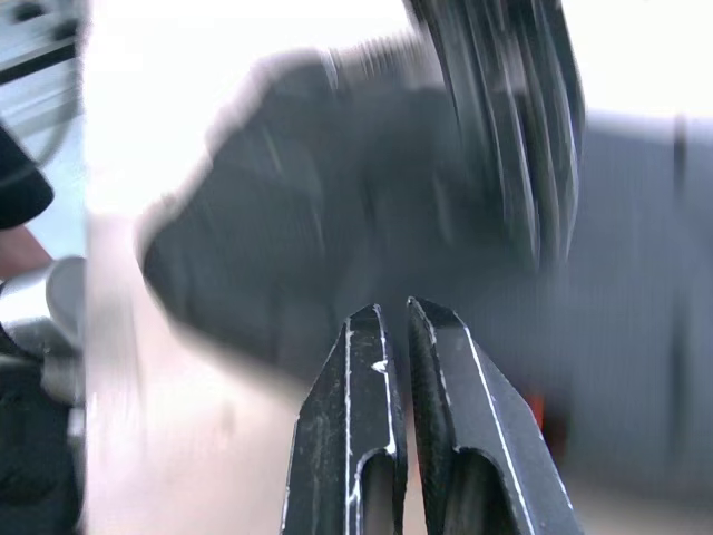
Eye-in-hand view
What's the range from the camera to pixel (x=95, y=506)? [millimetres] Format: JSON -> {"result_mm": 150}
Tell me the distance from the viewpoint to pixel (x=45, y=324). [millimetres] Format: JSON -> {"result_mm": 333}
Pixel (x=57, y=319) closer than pixel (x=328, y=391)? Format: JSON -> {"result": false}
What's the distance to pixel (x=497, y=390) from the camera position? [millimetres] Format: JSON -> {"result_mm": 64}
Determine whether pixel (x=492, y=41) is positioned farther from the camera than pixel (x=100, y=405). Format: JSON -> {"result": false}
